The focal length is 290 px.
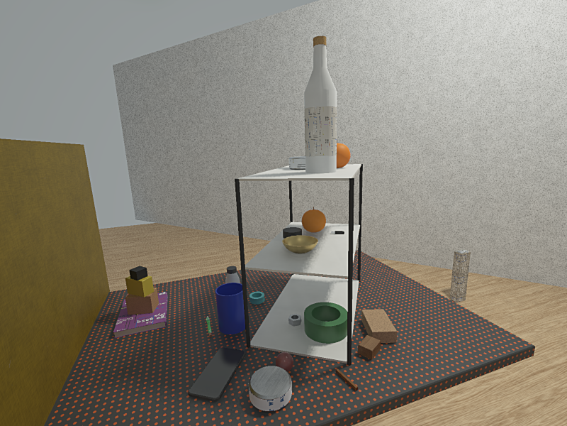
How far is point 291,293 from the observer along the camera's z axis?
0.99 metres

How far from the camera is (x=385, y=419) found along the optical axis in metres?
1.25

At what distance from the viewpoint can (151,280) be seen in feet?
2.87

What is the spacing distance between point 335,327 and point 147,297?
544 mm

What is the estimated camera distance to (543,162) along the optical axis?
2214 millimetres

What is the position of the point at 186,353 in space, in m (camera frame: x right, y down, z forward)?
(-0.238, 0.344, 0.721)

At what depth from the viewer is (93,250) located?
941 mm

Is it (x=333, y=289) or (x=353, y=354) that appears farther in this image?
(x=333, y=289)

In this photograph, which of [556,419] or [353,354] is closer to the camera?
[353,354]

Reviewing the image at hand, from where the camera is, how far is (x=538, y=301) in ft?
6.94

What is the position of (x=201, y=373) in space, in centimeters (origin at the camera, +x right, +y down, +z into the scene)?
(-17.9, 35.1, 64.4)

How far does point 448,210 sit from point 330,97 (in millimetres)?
2381

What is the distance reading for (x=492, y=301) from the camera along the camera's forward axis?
213.9cm

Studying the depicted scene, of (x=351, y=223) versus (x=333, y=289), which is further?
(x=333, y=289)

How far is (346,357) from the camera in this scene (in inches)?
26.83

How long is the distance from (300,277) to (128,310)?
22.67 inches

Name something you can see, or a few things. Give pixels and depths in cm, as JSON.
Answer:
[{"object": "can", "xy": [270, 388], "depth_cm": 56.4}, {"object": "box", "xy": [139, 286], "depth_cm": 85.3}]

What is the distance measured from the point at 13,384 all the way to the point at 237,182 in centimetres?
50.6
